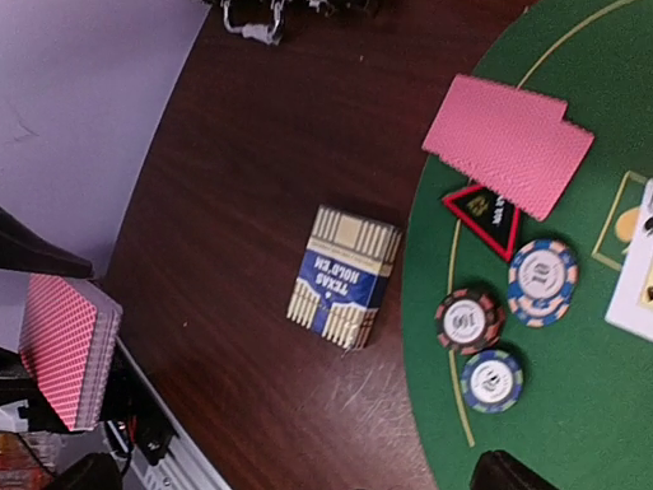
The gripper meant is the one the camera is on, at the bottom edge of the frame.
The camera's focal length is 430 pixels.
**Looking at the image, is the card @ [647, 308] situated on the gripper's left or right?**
Right

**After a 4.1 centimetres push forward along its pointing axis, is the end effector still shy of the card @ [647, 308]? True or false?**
True

